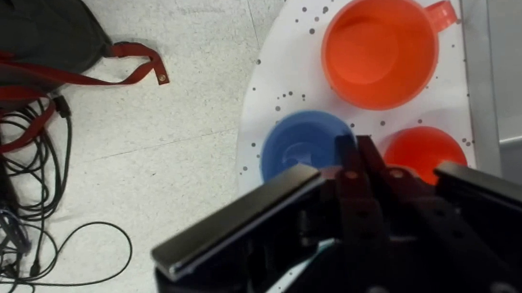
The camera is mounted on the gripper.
Which of the side handle located at <443, 15> and the speckled white desk located at <288, 73> is at the greater distance from the camera?
Answer: the speckled white desk
Please work out how wide the side handle located at <443, 15> is. Give it in centimetres.
Answer: approx. 1.4 cm
Between the side handle located at <443, 15> and the speckled white desk located at <288, 73>, how far is it in centimetres?
Answer: approx. 9.0 cm
